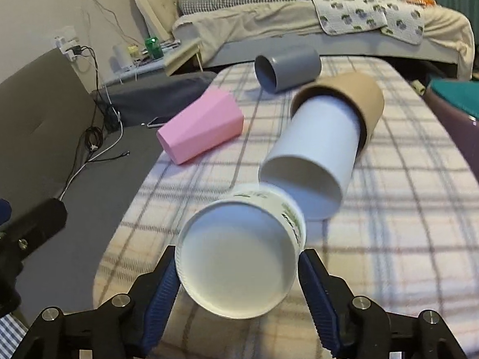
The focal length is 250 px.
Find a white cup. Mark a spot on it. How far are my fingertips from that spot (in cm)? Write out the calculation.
Where the fingertips would meet: at (242, 256), depth ≈ 12.9 cm
White cup: at (238, 251), depth ≈ 10.3 cm
Forward = object depth - fingertip depth = 10.3 - 12.9 = -2.6 cm
Right of the fingertips ≈ -0.2 cm
Down from the fingertips ≈ -1.0 cm
Straight-line distance = √(forward² + right² + down²) = √((-2.6)² + (-0.2)² + (-1.0)²) = 2.8 cm
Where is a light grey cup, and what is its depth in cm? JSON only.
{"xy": [290, 67], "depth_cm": 36.7}
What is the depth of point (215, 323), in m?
0.161
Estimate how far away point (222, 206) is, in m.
0.110
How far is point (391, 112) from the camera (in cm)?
30.5
